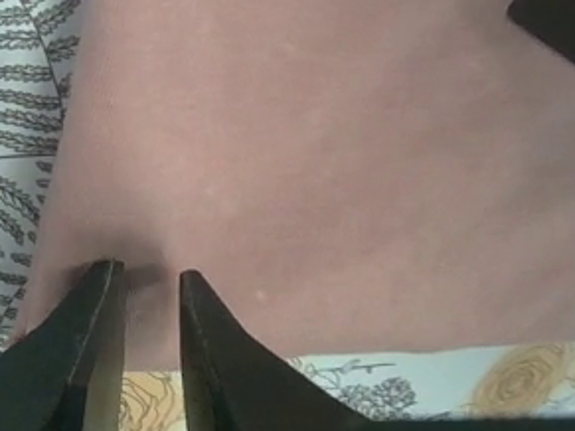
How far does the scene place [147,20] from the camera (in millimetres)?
130

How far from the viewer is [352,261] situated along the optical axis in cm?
18.7

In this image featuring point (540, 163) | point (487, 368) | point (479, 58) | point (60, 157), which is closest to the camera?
point (60, 157)

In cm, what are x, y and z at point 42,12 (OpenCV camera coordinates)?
(-4.1, -3.4, 12.5)

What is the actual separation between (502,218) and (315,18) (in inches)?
3.28

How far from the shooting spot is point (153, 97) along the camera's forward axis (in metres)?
0.14

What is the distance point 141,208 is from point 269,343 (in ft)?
0.18

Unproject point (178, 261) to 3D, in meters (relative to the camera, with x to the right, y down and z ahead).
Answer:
(-0.023, 0.010, 0.161)

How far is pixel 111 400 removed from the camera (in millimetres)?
119

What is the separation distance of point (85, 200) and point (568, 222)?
0.13 m

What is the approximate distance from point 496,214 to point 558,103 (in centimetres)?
3.0

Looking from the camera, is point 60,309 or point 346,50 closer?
point 60,309

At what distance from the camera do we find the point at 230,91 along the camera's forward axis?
0.15 metres

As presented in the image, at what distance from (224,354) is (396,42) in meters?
0.09

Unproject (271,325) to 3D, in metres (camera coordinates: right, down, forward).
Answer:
(-0.004, 0.026, 0.186)

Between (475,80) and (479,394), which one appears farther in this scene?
(479,394)

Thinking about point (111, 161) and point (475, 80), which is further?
point (475, 80)

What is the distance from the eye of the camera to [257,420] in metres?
0.08

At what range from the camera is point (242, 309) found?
178 mm

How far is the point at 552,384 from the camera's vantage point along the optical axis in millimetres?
284

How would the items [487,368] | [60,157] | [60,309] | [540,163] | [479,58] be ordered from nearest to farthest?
1. [60,309]
2. [60,157]
3. [479,58]
4. [540,163]
5. [487,368]

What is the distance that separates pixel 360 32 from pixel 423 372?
122 millimetres

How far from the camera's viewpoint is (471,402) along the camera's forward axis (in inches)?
10.40
